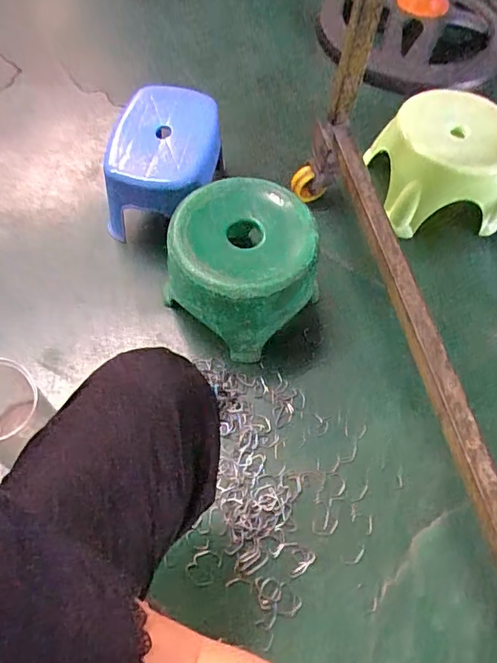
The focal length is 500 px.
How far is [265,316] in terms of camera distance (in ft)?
2.284

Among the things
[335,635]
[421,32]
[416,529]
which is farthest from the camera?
[421,32]

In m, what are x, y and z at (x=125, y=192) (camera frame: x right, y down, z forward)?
(-0.189, -0.212, 0.759)

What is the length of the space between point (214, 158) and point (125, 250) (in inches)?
12.14

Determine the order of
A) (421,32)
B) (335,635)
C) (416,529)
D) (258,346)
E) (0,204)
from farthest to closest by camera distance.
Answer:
(421,32) > (0,204) > (258,346) > (416,529) > (335,635)

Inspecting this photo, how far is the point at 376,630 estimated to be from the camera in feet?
1.997

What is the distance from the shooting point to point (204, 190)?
28.56 inches

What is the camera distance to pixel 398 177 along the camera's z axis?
934mm

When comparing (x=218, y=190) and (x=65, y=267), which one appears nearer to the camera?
(x=218, y=190)

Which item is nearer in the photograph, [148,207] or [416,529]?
[416,529]

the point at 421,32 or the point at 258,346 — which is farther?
the point at 421,32

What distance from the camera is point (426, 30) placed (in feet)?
4.257

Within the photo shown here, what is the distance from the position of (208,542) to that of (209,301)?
31.2 centimetres

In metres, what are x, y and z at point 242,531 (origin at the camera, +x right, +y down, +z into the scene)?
(-0.008, 0.260, 0.645)

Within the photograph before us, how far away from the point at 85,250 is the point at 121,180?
15.8 centimetres

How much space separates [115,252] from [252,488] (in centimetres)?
45.0

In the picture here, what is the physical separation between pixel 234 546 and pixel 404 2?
1.395 meters

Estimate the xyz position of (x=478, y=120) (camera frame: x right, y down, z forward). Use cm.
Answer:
(42.7, -39.1, 92.2)

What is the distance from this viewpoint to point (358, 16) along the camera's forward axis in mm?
723

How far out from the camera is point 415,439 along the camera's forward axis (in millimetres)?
718

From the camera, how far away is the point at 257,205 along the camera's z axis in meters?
0.723

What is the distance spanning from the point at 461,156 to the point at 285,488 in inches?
27.55

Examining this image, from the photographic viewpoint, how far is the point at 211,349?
30.24 inches
